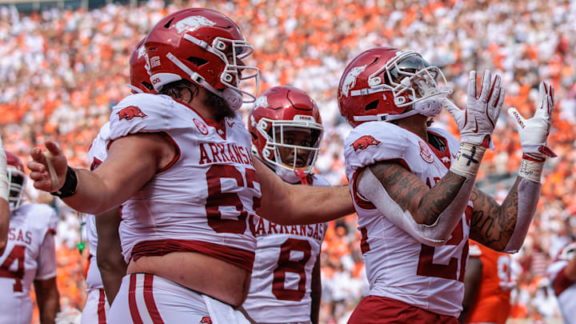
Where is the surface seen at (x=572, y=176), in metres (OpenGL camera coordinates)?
(4.66, -0.24, -21.66)

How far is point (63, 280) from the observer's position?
22531 millimetres

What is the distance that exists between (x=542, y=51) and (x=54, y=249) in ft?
62.7

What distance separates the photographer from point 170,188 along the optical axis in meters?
4.55

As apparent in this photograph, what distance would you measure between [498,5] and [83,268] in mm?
22050

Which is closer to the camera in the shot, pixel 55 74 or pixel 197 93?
pixel 197 93

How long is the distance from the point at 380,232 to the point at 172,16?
4.07 feet

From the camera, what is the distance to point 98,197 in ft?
12.9

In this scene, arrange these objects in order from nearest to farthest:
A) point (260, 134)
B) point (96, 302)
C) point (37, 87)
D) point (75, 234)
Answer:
point (96, 302), point (260, 134), point (75, 234), point (37, 87)

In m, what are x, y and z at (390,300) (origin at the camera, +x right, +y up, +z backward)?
(0.41, -0.56, -5.33)

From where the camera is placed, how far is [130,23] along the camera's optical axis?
42.4 m

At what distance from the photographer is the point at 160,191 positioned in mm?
4555

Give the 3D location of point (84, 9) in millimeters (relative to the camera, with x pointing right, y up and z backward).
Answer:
(-6981, 5239, -45312)

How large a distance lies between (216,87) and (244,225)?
64 cm

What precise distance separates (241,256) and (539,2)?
84.6 feet

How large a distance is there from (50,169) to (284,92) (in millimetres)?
5319

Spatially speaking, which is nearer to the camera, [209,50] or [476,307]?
[209,50]

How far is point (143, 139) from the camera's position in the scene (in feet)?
14.4

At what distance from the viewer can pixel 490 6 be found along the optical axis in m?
30.6

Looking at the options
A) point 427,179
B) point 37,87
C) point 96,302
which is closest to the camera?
point 427,179

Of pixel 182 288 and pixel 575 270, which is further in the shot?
pixel 575 270

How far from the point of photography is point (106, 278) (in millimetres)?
6180

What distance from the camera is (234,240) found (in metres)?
4.67
